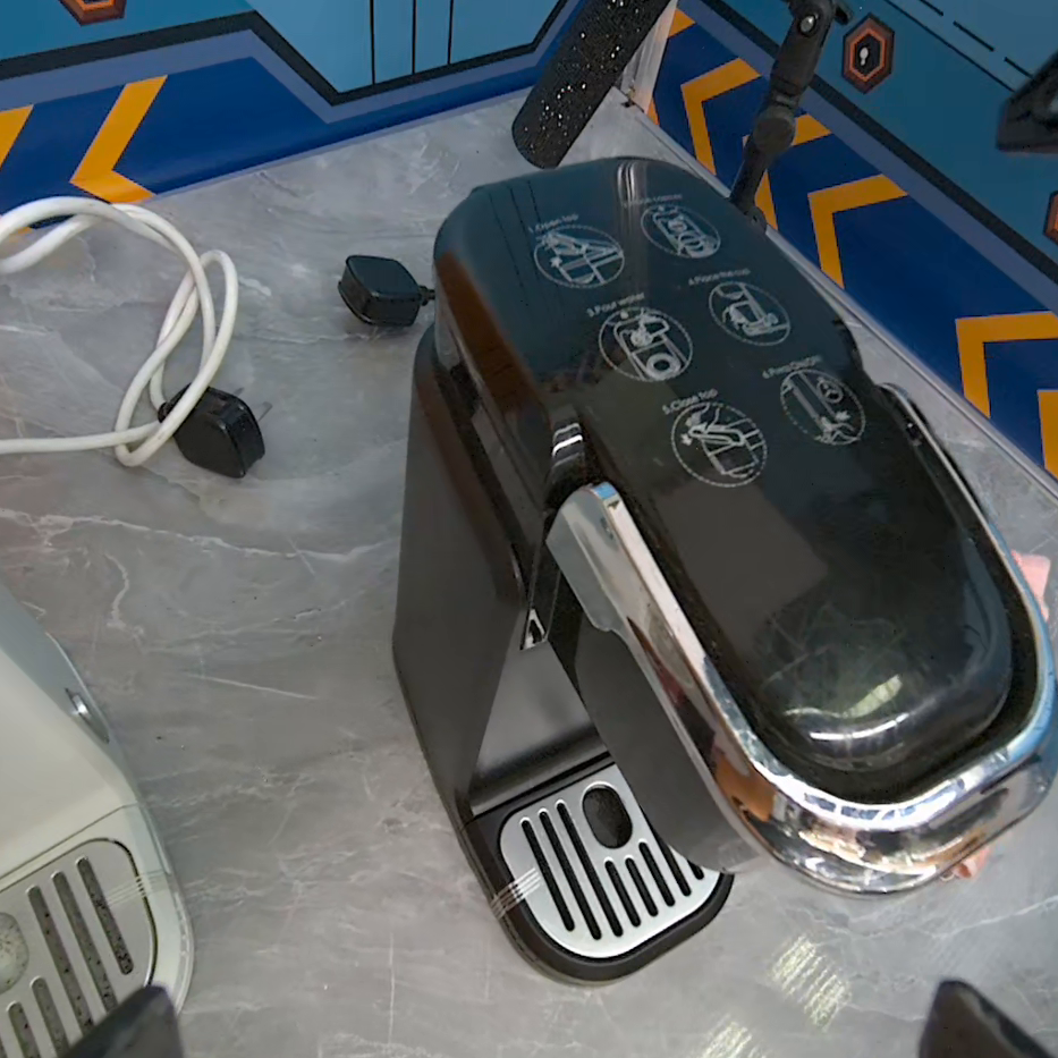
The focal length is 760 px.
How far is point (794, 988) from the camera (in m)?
0.351
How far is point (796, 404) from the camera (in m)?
0.180
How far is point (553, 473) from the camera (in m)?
0.176
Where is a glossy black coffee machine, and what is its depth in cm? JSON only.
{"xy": [720, 645], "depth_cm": 15.5}
